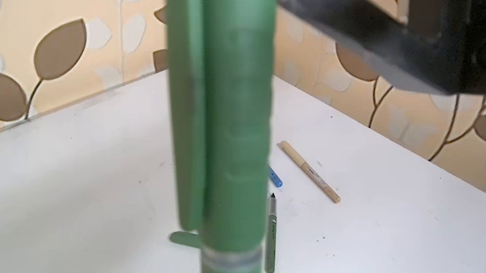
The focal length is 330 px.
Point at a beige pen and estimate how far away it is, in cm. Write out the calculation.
Position in the image: (310, 171)
Edge pixels: (280, 141), (339, 201)
Size in pixels = sqrt((339 - 280)^2 + (201 - 141)^2) = 84 px
True size ≈ 13.8 cm
Depth = focal length * true size / size in pixels = 330 * 13.8 / 84 = 54.2 cm
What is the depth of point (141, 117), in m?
0.588
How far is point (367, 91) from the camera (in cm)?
69.6
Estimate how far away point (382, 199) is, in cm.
51.5
